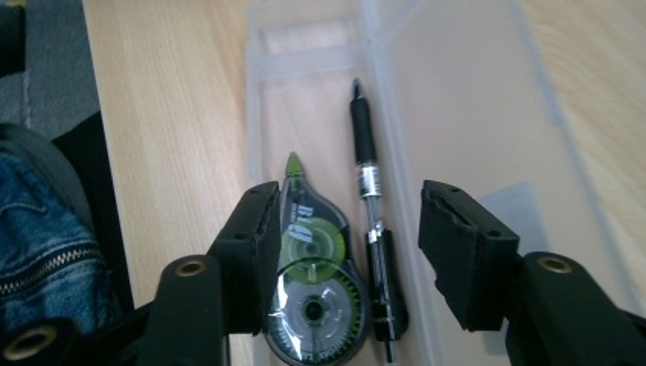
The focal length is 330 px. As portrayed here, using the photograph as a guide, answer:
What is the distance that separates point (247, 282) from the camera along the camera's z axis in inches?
2.81

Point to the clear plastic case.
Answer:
(457, 115)

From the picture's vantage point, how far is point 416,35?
0.690 feet

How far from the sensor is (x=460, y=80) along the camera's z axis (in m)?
0.20

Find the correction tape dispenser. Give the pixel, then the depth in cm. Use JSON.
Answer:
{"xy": [308, 281], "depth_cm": 15.0}

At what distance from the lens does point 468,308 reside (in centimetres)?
7.3

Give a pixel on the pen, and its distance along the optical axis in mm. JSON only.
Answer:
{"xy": [374, 229], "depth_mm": 161}

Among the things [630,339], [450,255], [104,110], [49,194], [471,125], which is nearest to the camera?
[630,339]

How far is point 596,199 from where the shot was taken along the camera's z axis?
0.17 metres

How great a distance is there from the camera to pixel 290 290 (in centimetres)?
14.9

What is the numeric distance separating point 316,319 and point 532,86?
0.580ft

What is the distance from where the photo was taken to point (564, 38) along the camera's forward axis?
0.20m

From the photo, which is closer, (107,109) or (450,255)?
(450,255)

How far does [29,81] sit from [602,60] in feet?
4.49

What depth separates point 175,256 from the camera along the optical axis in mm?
174

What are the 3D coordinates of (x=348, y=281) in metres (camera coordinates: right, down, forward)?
(0.012, 0.044, 0.149)

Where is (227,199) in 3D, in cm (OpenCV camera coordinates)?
(-5.2, 0.9, 18.2)

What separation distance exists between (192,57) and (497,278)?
0.22 m

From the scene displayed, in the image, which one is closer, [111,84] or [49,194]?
[111,84]

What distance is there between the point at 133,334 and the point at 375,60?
19.1cm
